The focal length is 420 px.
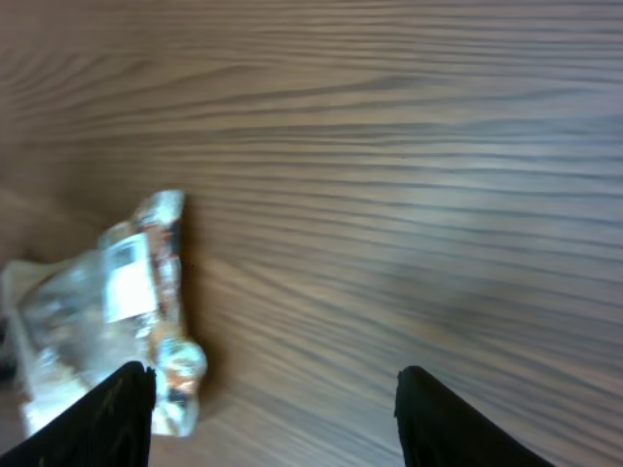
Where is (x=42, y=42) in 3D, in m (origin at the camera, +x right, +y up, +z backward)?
(-0.229, 0.163, -0.340)

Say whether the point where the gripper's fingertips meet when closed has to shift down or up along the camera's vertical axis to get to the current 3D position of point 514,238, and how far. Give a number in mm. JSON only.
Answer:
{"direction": "up", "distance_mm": 32}

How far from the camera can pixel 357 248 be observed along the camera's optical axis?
0.761 feet

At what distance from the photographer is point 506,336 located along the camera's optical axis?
0.20 meters

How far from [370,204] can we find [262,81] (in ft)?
0.34

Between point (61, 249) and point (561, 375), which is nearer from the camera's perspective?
point (561, 375)

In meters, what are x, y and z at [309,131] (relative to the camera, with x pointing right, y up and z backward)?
(-0.001, 0.059, -0.244)

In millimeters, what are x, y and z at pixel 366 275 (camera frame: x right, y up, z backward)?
(29, -23, -230)

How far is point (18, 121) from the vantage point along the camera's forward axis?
350 millimetres

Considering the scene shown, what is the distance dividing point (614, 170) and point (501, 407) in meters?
0.12

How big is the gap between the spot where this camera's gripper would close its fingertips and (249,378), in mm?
174

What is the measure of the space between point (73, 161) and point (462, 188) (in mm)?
288

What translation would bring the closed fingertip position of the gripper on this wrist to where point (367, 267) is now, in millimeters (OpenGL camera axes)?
(36, 16, -135)

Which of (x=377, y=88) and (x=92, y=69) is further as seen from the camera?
(x=92, y=69)

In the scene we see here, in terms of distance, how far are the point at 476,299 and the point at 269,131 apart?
0.15 m

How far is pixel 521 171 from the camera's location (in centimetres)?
20.2

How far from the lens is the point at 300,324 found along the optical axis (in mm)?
245

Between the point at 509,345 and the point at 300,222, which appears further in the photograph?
the point at 300,222

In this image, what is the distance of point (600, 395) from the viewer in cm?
19.0

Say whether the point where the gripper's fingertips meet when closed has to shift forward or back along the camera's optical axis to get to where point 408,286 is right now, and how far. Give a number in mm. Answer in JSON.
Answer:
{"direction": "forward", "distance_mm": 127}

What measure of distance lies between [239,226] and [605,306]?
0.623ft

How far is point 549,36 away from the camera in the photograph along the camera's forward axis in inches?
7.82

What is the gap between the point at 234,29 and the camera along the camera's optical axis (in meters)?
0.27

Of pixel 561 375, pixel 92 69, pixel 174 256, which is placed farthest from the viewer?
pixel 92 69

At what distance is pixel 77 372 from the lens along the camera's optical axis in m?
0.28

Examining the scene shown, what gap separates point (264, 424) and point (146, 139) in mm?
207

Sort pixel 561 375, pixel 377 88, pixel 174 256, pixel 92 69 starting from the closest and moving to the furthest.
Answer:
pixel 561 375, pixel 377 88, pixel 174 256, pixel 92 69
